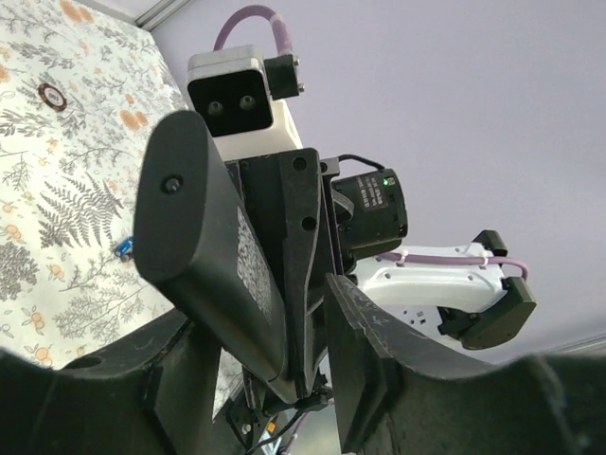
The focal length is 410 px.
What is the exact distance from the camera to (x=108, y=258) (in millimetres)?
506

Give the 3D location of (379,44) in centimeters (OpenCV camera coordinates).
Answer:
(15.1, -36.7, 82.2)

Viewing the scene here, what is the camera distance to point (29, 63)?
0.53m

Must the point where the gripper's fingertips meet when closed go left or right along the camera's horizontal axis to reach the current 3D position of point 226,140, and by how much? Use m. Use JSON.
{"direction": "left", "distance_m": 0.036}

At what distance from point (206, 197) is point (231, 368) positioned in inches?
24.12

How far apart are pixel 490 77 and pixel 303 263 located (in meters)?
0.76

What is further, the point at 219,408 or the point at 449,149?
the point at 449,149

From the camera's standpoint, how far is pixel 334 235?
23.7cm

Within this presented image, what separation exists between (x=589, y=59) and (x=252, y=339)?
2.883 feet

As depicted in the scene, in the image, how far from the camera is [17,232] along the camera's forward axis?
1.341 ft

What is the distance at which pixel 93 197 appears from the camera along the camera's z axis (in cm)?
52.8

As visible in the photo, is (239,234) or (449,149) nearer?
(239,234)

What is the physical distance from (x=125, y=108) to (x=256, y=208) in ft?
1.89

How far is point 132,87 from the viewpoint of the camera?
0.73m

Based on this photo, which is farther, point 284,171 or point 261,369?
point 284,171

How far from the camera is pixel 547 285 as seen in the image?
0.83 meters

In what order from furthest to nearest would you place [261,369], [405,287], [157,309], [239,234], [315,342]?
[157,309], [405,287], [315,342], [261,369], [239,234]

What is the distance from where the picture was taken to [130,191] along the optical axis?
23.69 inches

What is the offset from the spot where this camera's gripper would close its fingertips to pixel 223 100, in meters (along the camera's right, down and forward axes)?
(-0.034, -0.089, 0.070)

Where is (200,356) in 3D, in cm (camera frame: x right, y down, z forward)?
(-2.3, 2.9, 9.1)

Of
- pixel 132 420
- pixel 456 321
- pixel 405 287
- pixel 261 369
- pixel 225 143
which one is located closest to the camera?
pixel 132 420

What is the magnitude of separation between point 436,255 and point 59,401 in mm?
418

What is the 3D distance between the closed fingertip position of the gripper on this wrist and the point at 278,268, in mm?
67

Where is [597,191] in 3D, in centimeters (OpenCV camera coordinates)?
(54.5, -6.8, 77.4)

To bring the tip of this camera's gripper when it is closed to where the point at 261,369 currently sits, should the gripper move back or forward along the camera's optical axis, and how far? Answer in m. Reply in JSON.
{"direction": "back", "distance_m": 0.019}

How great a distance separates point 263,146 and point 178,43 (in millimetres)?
813

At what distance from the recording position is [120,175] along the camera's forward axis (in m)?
0.60
